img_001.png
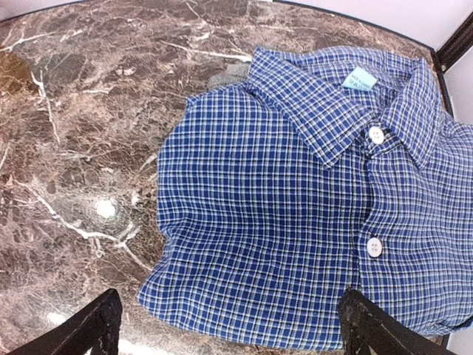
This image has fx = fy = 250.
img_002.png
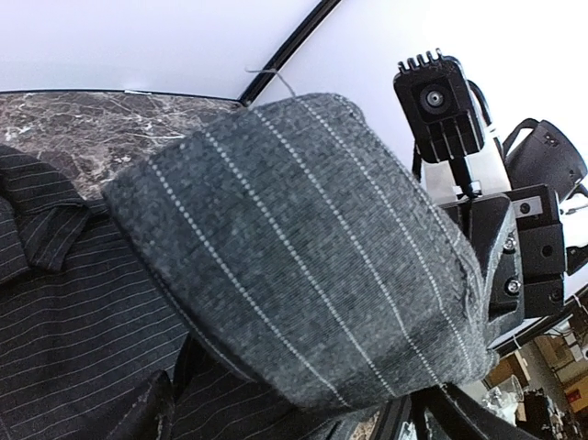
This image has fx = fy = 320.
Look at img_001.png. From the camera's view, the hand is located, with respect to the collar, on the left.
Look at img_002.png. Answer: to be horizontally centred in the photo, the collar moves right.
